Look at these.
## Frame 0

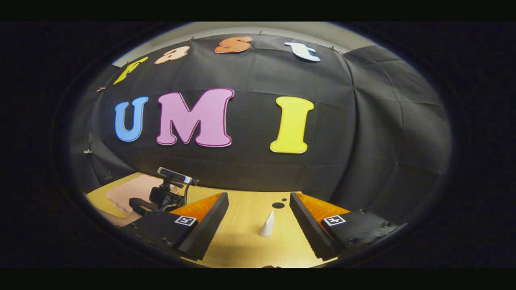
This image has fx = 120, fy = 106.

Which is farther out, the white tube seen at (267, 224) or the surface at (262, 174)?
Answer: The surface at (262, 174).
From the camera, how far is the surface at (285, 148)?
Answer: 49.3 centimetres.
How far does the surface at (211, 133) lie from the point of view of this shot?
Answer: 44.4 centimetres.
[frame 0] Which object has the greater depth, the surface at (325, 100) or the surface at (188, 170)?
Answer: The surface at (188, 170).
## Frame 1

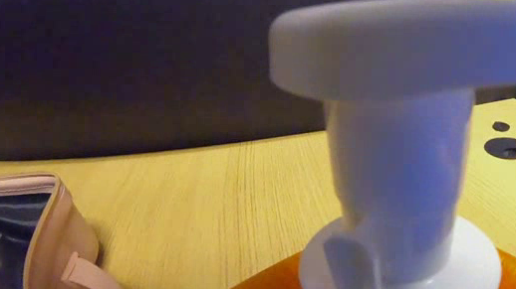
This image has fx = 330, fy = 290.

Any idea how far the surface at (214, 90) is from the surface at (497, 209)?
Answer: 31.5 centimetres.
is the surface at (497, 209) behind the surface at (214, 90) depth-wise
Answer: No.
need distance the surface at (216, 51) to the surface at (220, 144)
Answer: 13.4 centimetres.
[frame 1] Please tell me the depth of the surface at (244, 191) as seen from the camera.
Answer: 32.5 centimetres.
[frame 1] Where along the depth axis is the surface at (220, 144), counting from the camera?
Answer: 40.9 centimetres.
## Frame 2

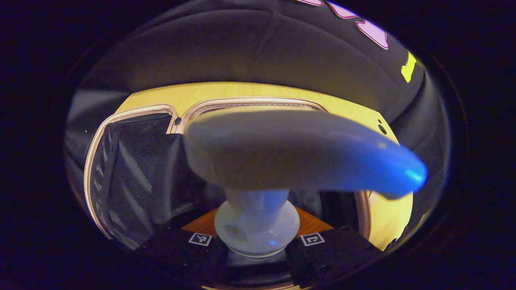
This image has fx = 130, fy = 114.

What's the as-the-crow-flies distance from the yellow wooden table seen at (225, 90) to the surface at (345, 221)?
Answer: 40.7 centimetres.
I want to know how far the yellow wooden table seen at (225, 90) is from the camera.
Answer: 31.8 centimetres.
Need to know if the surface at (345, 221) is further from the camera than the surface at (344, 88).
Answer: No.
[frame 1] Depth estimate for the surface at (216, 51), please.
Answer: 32.7 centimetres.
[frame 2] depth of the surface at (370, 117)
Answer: 39.0 centimetres.
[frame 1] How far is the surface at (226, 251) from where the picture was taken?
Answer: 25.4 centimetres.
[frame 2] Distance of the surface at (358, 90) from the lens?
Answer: 31.0 centimetres.
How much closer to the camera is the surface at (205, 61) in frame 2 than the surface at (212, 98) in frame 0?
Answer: 16.8 centimetres.
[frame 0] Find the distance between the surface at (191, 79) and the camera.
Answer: 34.8 centimetres.
